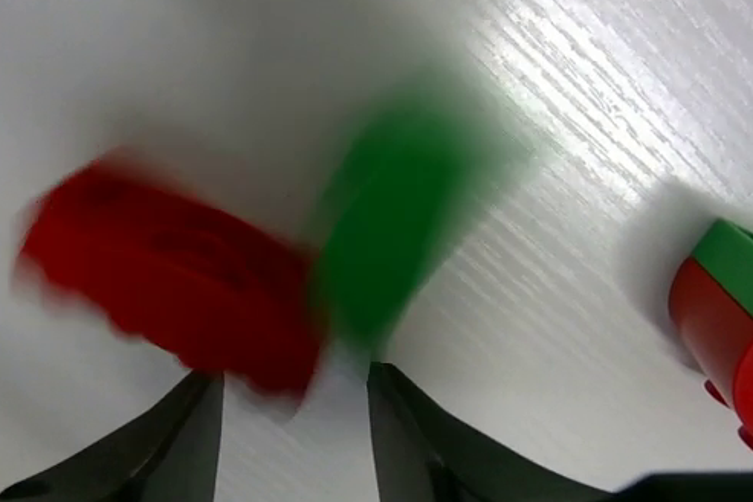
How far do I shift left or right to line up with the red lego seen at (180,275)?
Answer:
0.8 inches to the left, more or less.
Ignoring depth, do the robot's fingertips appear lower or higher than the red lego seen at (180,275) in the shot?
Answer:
In the shot, the robot's fingertips appear lower than the red lego seen at (180,275).
